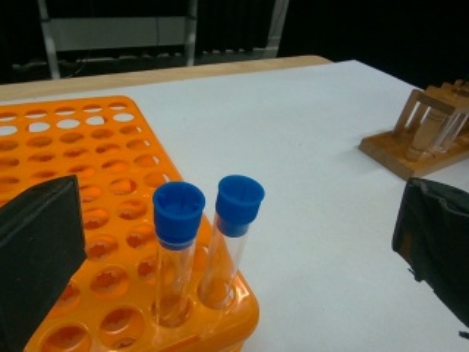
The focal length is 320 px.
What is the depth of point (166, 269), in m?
0.116
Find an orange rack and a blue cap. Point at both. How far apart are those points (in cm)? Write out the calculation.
Orange rack: pixel (84, 137), depth ≈ 24.6 cm
Blue cap: pixel (179, 201), depth ≈ 10.2 cm
Offset across the image ≈ 9.5 cm
Depth offset = 24.6 − 10.2 = 14.4 cm
Straight-line distance = √(offset across the image² + depth offset²) = √(9.5² + 14.4²) = 17.3 cm
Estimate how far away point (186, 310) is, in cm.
14.1
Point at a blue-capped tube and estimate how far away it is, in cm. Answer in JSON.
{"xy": [241, 191], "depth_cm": 11.5}
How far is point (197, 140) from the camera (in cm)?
35.0
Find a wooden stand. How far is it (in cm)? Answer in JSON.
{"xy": [441, 134], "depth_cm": 32.3}
